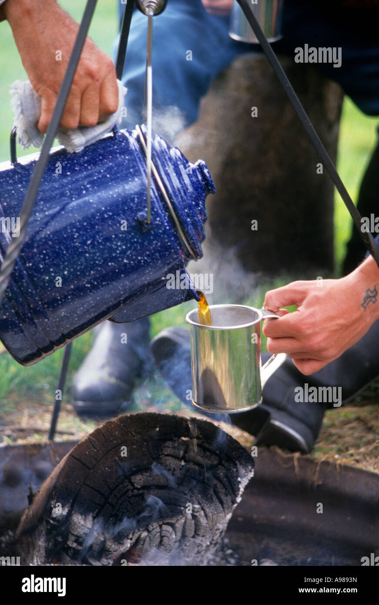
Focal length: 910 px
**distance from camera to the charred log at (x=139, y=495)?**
1.071 meters

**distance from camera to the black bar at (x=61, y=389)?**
1.298 meters

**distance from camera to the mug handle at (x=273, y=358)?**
1.045 meters

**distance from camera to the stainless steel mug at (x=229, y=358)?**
0.935 meters

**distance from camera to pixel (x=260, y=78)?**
1.708 meters

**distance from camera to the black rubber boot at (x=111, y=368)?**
1.542 meters

